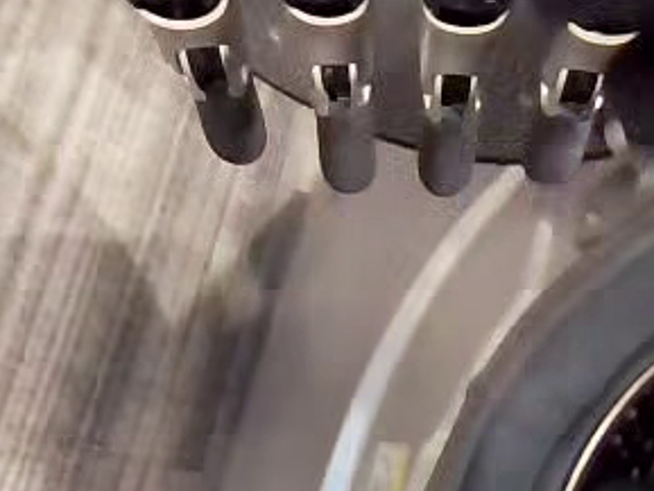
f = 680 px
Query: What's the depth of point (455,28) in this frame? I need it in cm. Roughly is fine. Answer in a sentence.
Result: Point (455,28) lies at roughly 12 centimeters from the camera.
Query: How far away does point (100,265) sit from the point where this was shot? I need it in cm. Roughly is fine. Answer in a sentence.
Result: The range from the camera to point (100,265) is 54 centimeters.
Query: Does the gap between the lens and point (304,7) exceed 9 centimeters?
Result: Yes
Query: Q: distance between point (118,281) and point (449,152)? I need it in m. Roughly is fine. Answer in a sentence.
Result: Point (118,281) and point (449,152) sit about 0.42 meters from each other.
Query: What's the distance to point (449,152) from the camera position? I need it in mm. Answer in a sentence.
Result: Point (449,152) has a depth from the camera of 166 millimeters.
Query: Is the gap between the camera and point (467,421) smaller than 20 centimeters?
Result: No
